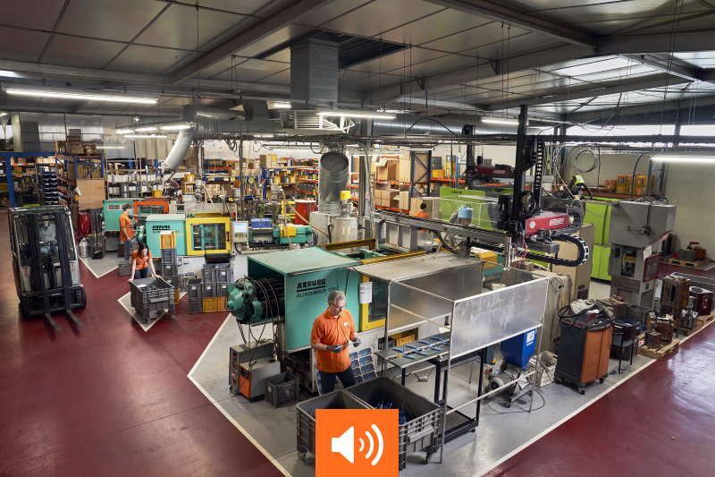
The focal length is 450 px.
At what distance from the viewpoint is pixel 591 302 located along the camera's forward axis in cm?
756

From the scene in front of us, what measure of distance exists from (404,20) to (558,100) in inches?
280

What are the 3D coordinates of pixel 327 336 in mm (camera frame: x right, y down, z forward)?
(-346, 1137, 5238)

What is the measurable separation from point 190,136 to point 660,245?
13087mm

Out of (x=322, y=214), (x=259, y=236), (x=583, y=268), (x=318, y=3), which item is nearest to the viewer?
(x=318, y=3)

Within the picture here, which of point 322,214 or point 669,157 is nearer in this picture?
point 669,157

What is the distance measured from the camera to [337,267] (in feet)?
20.0

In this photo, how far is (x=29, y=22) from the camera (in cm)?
634

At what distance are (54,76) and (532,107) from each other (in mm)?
13618

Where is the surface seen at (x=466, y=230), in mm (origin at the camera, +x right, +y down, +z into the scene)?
(1404, -104, 5855)

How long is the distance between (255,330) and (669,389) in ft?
22.5

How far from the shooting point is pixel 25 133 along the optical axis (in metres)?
20.4

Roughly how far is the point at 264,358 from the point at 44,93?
4.43 metres

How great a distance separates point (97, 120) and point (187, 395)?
18.8 metres

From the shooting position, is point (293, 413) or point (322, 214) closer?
point (293, 413)

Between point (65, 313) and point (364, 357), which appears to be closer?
point (364, 357)

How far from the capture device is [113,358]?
7.35m

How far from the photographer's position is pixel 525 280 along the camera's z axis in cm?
666

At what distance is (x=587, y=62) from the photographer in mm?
8266

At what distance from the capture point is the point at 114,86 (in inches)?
396

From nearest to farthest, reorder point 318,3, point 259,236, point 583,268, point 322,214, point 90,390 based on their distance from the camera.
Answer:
point 318,3 < point 90,390 < point 583,268 < point 322,214 < point 259,236

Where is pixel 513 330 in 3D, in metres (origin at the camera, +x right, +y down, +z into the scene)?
(1.99, 1.18, 5.79)

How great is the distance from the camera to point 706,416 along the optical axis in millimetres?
6094
